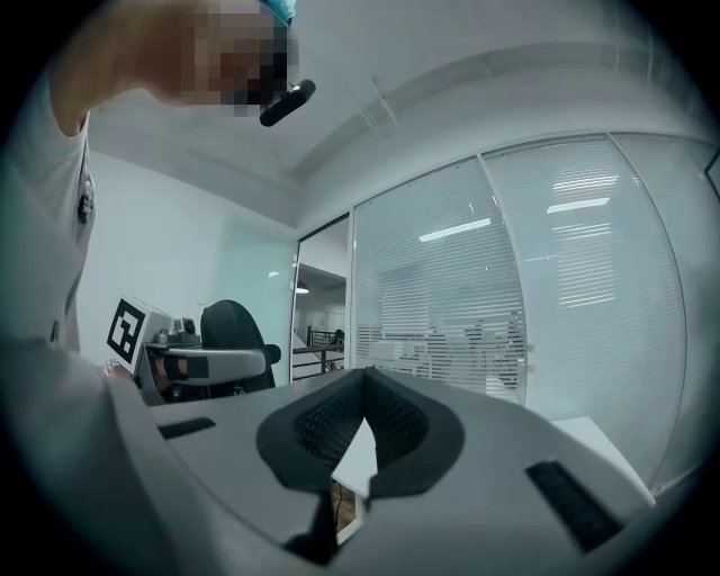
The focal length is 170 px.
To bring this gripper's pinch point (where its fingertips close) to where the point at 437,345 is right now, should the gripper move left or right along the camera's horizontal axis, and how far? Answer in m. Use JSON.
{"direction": "right", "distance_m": 0.439}

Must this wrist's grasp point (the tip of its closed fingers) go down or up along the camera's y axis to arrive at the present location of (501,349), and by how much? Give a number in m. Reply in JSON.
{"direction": "down", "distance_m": 0.272}

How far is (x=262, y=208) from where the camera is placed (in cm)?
186.0

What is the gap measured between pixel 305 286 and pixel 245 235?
2.616 meters

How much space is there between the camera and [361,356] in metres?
1.200

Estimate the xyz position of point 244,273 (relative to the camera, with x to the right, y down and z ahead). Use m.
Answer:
(-1.233, -0.118, 1.595)

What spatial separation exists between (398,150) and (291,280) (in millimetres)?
1846

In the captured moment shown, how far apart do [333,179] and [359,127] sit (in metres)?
0.769

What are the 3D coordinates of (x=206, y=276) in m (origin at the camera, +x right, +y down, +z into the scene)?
(-1.480, -0.085, 1.297)

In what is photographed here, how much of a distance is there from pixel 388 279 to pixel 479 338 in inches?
26.57

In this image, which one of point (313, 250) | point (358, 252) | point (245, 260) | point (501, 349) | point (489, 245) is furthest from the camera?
point (313, 250)

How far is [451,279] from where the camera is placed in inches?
36.07

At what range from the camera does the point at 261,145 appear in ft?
5.661

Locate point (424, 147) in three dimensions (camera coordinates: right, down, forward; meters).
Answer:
(0.540, -1.173, 1.175)

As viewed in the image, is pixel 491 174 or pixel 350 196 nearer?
pixel 491 174

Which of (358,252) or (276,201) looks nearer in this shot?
(358,252)

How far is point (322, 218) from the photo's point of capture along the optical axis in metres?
1.837

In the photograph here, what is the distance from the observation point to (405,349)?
101.0 cm

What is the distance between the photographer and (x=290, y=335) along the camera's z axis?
1888 mm

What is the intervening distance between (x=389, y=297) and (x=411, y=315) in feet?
0.644

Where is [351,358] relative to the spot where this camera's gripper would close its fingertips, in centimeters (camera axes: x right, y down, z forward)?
(-6.8, 50.4, 112.7)

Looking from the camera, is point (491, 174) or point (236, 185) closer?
point (491, 174)

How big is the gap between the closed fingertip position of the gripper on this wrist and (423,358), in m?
0.983

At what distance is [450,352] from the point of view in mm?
843

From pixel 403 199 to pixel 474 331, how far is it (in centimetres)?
104.5

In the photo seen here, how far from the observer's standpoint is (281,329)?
1828 mm

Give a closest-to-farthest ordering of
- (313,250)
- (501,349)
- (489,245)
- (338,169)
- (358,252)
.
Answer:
1. (501,349)
2. (489,245)
3. (358,252)
4. (338,169)
5. (313,250)
